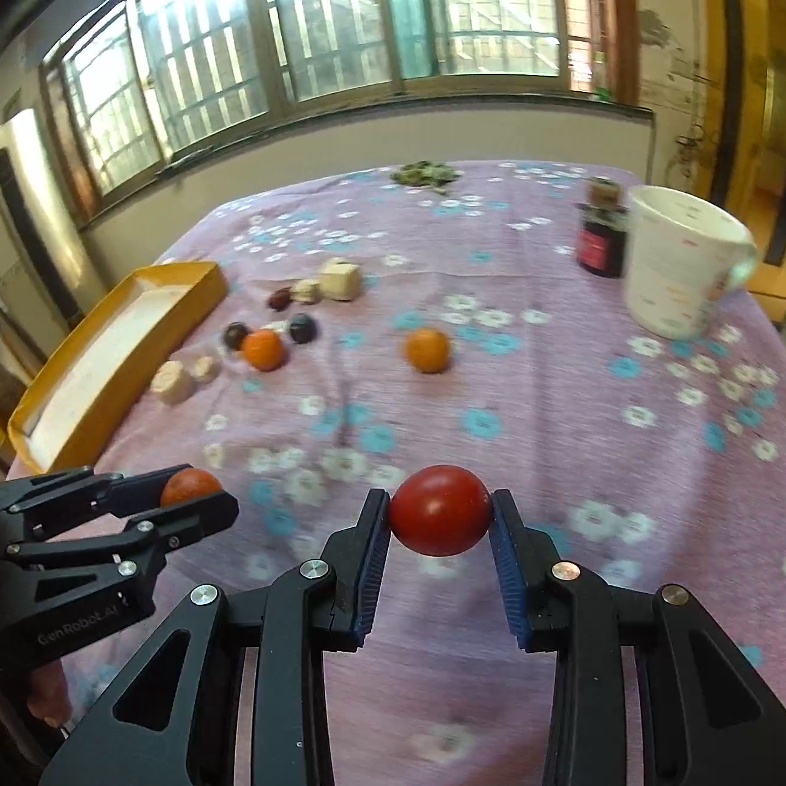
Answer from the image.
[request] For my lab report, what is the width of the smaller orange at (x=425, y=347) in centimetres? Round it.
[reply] Roughly 3cm.
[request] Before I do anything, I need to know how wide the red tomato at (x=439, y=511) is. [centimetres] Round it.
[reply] I'd put it at 3cm.
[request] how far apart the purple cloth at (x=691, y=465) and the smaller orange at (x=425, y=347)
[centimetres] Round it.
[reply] 19cm or so.
